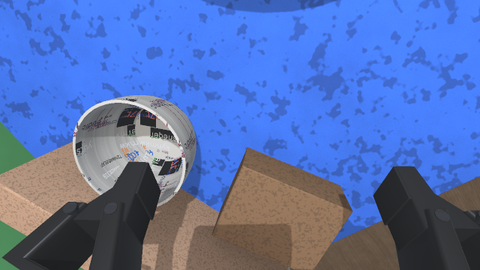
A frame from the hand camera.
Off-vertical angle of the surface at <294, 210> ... 90 deg
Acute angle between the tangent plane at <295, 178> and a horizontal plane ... 90 deg
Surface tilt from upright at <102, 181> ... 1 deg
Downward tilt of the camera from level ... 70 deg
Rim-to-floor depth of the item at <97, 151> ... 5.2 centimeters
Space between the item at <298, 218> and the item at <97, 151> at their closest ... 3.2 centimeters
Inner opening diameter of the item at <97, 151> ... 7.1 centimeters
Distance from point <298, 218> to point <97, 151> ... 15.1 centimeters
